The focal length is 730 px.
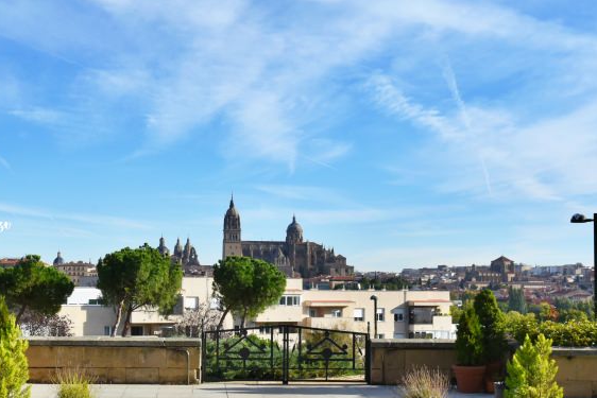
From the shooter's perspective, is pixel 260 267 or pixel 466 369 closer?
pixel 466 369

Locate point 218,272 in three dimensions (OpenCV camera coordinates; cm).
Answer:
(-631, 578, 5657)

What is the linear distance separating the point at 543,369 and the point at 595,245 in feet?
38.6

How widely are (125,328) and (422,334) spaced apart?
4054cm

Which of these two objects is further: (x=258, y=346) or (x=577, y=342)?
(x=258, y=346)

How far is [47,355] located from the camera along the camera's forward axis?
14.5m

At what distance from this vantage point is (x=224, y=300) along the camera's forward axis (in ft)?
186

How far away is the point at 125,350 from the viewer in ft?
48.5

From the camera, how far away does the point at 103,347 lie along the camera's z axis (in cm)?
1464

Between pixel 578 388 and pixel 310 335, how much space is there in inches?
490

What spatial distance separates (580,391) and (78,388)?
9.49 metres

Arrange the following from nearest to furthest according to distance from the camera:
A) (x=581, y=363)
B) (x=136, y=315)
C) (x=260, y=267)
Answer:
1. (x=581, y=363)
2. (x=260, y=267)
3. (x=136, y=315)

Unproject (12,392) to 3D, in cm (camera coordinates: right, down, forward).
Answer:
(-263, 178, 643)

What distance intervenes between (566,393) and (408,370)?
10.0 feet

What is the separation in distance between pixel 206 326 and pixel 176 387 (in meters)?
44.3

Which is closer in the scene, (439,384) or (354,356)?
(439,384)

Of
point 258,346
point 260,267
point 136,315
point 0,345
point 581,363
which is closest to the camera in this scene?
point 0,345

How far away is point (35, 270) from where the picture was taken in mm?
38387

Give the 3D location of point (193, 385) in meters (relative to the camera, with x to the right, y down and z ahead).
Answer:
(-2.15, 3.85, 14.69)

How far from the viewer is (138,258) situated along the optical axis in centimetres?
4409

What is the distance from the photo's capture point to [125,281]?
43.7 meters

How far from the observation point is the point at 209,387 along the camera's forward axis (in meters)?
14.4

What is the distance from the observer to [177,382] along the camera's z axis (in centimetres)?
1485
